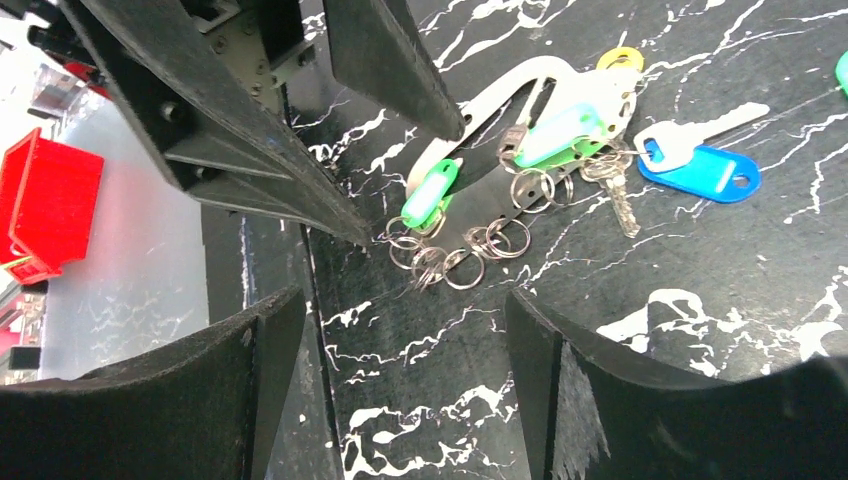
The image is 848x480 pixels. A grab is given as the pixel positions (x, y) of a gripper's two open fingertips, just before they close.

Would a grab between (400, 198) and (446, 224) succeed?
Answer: Yes

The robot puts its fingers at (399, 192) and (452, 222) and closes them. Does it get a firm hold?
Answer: Yes

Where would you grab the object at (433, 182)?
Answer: [[399, 184], [453, 229]]

